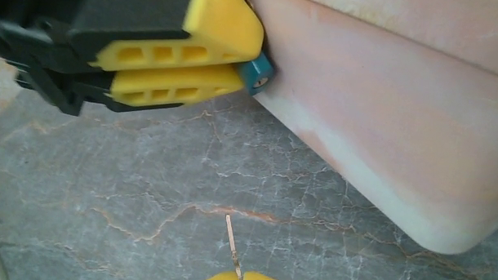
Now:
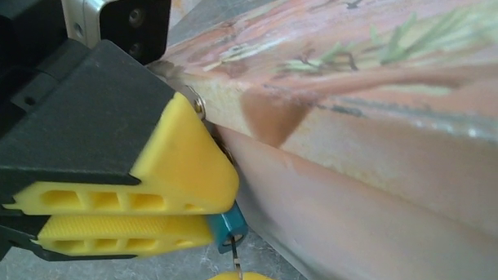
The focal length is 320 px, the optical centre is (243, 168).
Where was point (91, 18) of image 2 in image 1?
out of view
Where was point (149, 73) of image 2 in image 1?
out of view
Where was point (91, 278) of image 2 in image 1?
[101, 184]
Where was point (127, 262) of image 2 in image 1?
[134, 168]
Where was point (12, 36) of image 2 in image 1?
out of view
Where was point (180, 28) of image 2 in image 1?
out of view
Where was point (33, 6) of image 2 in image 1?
out of view
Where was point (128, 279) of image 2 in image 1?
[136, 182]
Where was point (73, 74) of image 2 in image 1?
out of view
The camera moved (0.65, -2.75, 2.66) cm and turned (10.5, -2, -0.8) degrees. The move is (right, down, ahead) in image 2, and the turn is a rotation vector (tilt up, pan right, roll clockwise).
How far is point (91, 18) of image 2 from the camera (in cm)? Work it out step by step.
Same point in image 1: out of view, so can't triangulate
Estimated depth ≈ 12.9 cm
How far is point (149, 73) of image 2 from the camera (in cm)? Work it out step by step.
Same point in image 1: out of view, so can't triangulate
Estimated depth ≈ 10.6 cm
